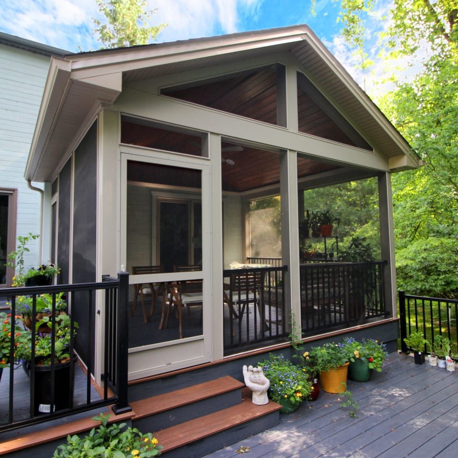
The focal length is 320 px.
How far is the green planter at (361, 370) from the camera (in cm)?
378.5
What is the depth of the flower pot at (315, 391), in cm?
331.6
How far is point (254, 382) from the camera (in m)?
2.953
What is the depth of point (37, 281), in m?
4.309
